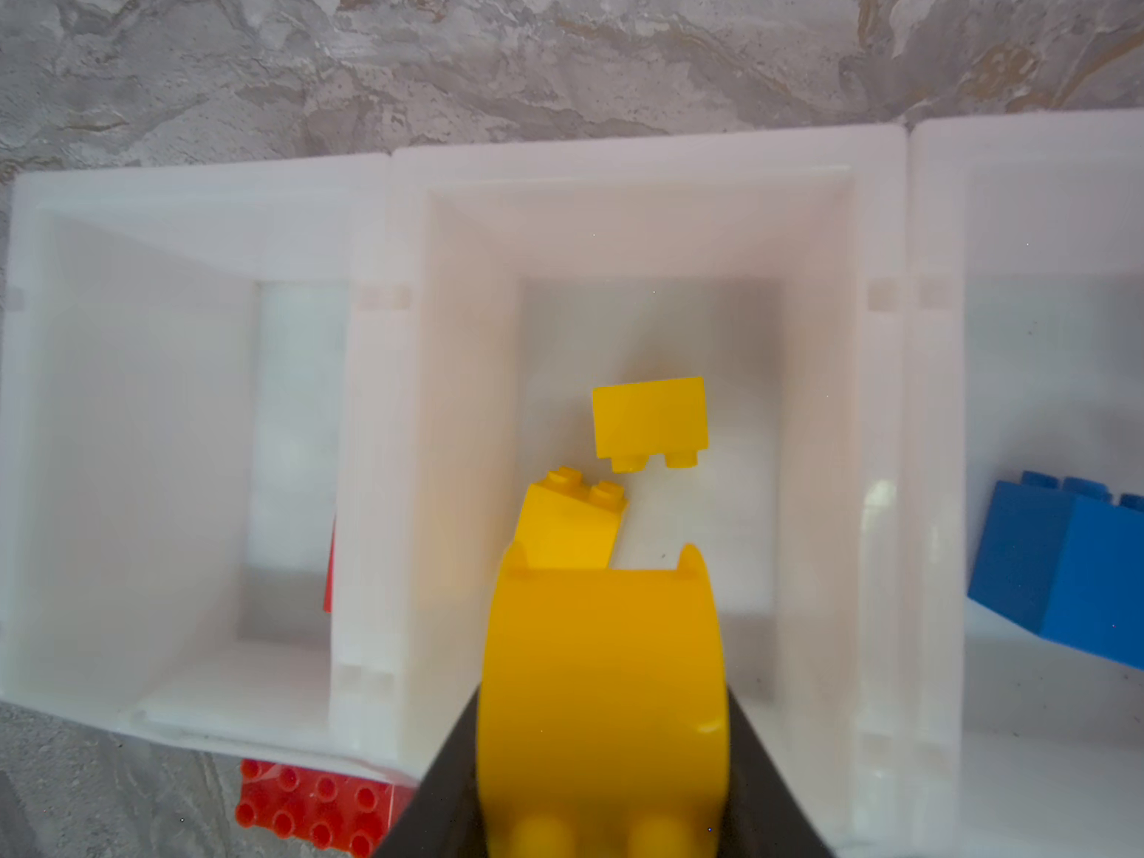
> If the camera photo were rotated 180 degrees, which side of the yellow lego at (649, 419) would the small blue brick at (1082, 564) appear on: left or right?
Left
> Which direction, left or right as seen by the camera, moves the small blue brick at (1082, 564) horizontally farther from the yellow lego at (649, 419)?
Right
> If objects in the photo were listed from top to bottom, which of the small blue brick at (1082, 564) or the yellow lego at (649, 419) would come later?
The small blue brick
